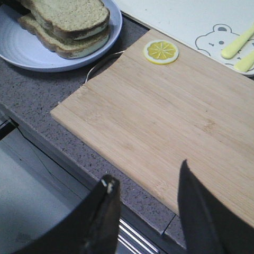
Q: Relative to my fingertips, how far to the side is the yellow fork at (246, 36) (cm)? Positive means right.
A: 18
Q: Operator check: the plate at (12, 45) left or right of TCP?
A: left
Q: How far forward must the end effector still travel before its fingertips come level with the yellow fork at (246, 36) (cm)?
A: 40
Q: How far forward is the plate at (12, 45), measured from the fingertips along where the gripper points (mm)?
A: 367
